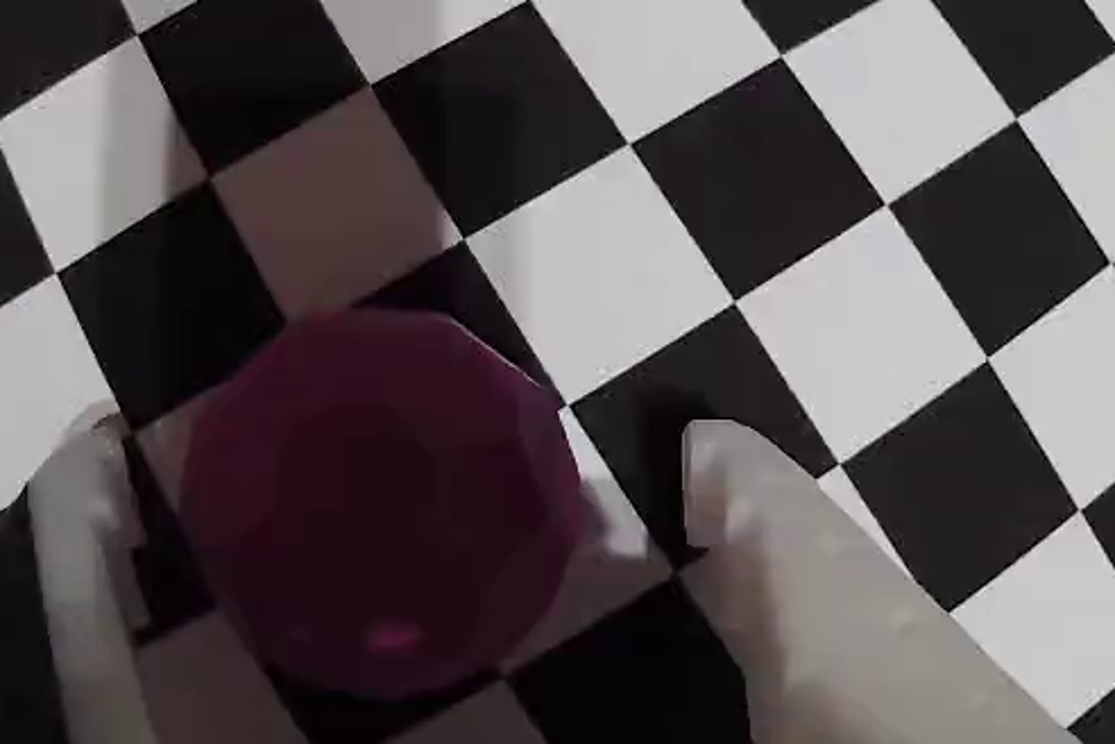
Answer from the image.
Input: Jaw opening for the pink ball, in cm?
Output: Around 3.2 cm
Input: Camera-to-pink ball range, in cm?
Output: Around 9.3 cm
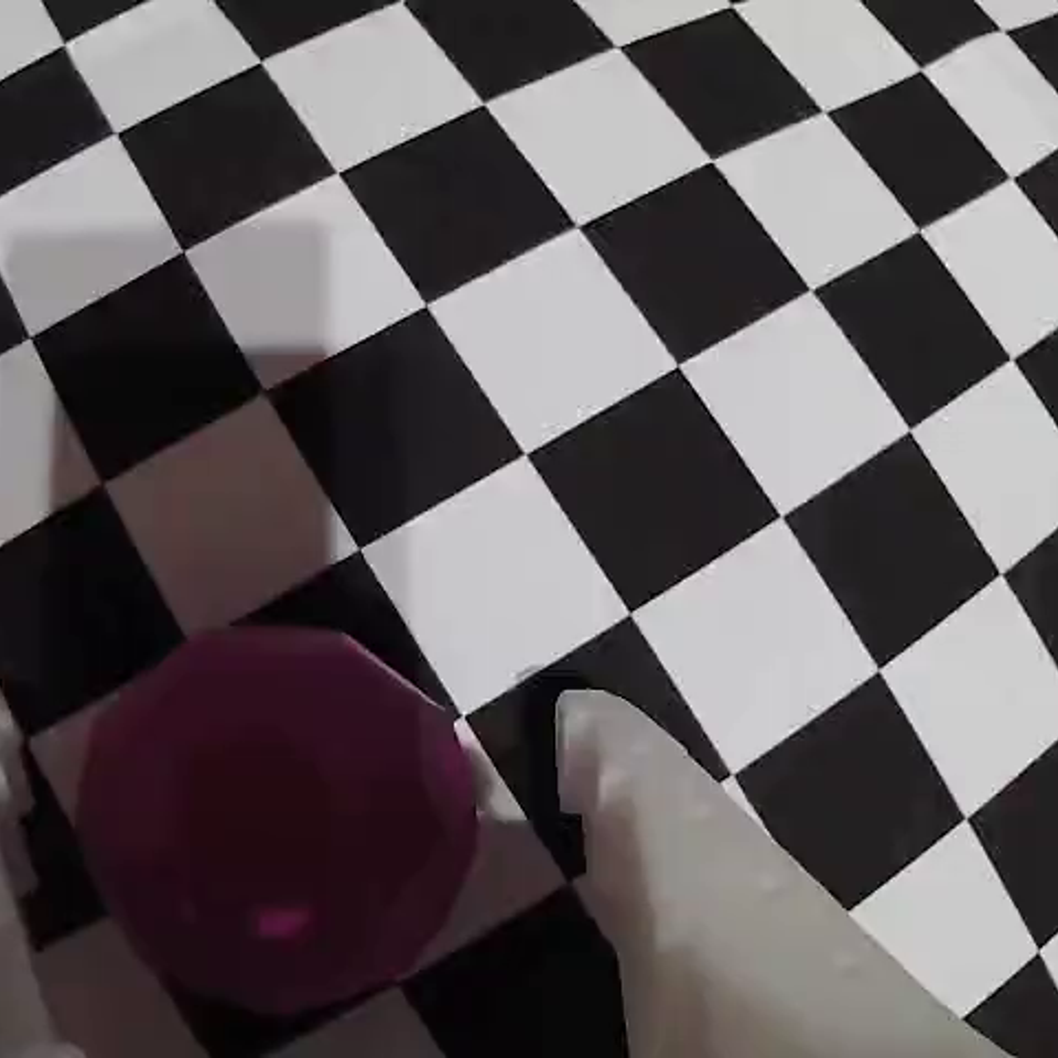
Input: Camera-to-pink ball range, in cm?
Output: Around 8.9 cm
